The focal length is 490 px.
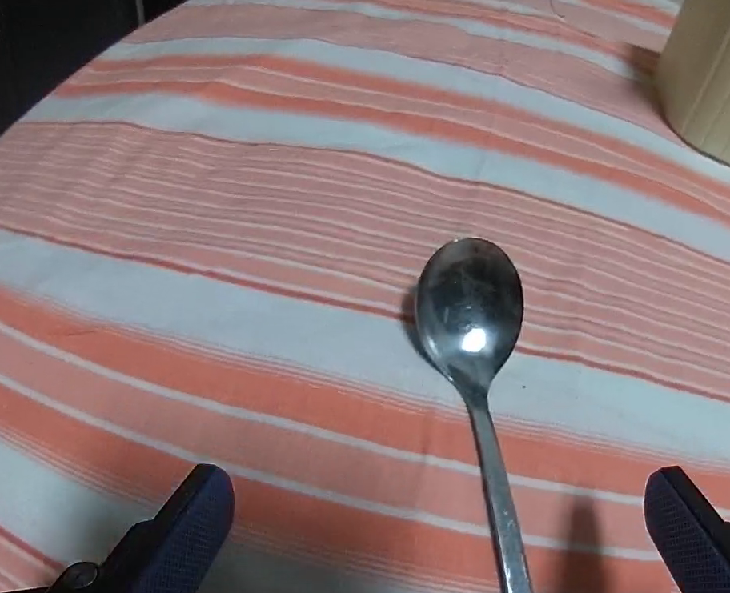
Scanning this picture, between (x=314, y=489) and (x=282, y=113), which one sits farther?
(x=282, y=113)

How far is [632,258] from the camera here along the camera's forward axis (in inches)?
7.25

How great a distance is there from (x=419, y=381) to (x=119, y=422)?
0.304 ft

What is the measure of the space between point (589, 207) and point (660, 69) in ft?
0.68

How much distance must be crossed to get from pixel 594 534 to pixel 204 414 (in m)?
0.12

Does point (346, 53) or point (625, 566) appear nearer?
point (625, 566)

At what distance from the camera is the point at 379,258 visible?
0.578 feet

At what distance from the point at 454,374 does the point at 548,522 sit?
52 mm

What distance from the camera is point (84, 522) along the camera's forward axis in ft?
0.37

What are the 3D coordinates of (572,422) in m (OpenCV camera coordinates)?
(0.063, 0.038, 0.137)

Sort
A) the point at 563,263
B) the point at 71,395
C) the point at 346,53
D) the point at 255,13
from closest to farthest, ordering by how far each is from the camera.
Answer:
1. the point at 71,395
2. the point at 563,263
3. the point at 346,53
4. the point at 255,13

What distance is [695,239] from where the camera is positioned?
0.19 m

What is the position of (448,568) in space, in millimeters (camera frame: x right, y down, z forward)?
(20, 69, 110)

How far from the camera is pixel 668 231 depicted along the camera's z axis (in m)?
0.20

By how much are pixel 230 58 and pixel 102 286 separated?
0.586ft

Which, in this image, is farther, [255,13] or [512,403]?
[255,13]

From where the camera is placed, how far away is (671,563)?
7.7 centimetres

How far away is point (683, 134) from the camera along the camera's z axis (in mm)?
258

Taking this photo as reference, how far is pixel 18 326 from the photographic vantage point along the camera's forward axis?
0.496 feet

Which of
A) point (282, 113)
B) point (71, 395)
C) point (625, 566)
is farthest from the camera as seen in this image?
point (282, 113)

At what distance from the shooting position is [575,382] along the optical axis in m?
0.15

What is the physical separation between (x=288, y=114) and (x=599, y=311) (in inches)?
6.71

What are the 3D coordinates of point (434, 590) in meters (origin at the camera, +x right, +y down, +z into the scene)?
(0.015, 0.073, 0.107)
